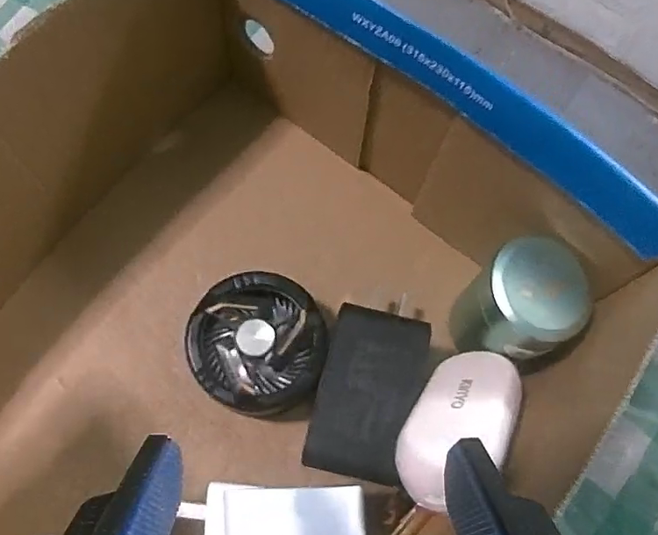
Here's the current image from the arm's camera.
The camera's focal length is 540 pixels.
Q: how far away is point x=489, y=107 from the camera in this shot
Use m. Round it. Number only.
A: 0.17
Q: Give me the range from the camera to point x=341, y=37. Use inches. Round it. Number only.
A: 8
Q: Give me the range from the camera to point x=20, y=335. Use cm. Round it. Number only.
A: 24
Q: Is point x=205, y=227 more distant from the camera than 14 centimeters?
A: Yes.
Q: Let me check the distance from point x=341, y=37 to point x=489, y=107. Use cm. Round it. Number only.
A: 6
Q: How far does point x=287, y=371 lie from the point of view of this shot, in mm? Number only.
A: 214
